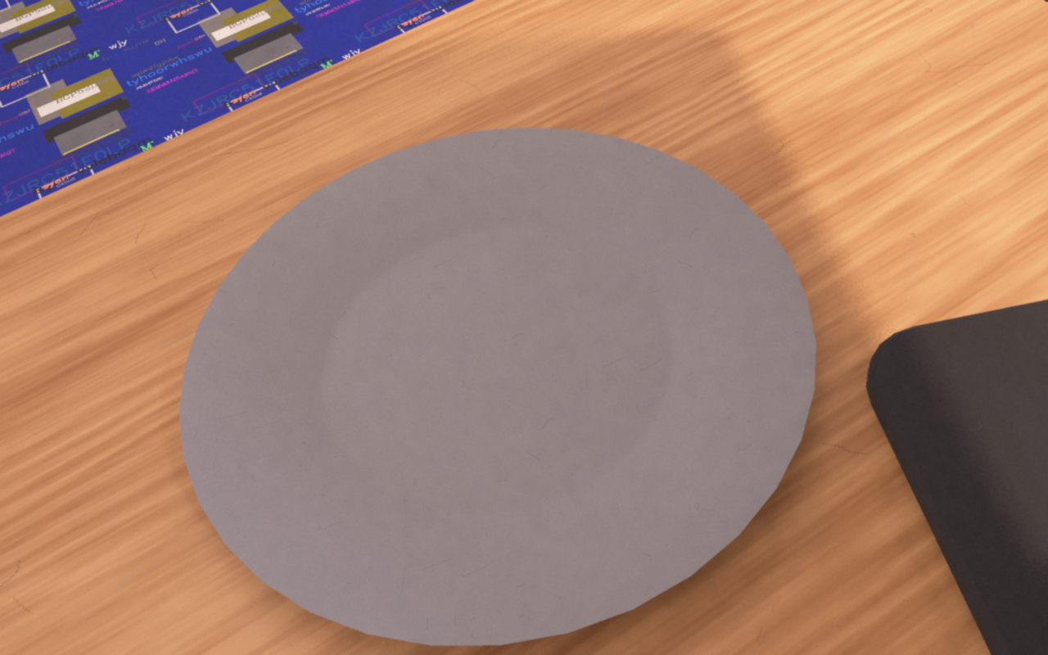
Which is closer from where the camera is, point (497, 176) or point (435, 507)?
point (435, 507)

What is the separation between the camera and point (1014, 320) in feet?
1.126

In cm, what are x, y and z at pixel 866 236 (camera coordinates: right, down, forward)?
(14.2, -3.8, 39.0)

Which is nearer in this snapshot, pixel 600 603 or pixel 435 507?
pixel 600 603

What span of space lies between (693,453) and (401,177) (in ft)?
0.616

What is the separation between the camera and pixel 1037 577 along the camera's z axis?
285 mm

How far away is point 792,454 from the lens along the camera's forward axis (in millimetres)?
312

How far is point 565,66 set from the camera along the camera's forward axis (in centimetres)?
48.4

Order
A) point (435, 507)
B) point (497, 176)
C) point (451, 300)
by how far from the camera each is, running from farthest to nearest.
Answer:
point (497, 176)
point (451, 300)
point (435, 507)

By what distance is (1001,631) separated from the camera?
276mm

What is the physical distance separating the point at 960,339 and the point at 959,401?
28 millimetres

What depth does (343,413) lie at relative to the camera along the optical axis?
360mm

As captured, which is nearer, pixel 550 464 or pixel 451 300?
pixel 550 464

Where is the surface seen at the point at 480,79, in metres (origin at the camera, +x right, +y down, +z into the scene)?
(-0.023, -0.128, 0.486)

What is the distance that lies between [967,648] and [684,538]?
89 millimetres

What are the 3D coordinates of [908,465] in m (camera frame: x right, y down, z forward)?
(0.128, 0.046, 0.315)

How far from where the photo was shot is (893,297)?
1.209 feet

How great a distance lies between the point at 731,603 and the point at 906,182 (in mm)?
209

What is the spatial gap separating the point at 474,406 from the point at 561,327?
48 millimetres

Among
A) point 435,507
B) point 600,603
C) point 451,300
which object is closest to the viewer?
point 600,603

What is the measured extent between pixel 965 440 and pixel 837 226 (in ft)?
0.374

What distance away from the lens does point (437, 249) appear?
40.8 cm

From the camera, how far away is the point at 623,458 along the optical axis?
33.3 cm
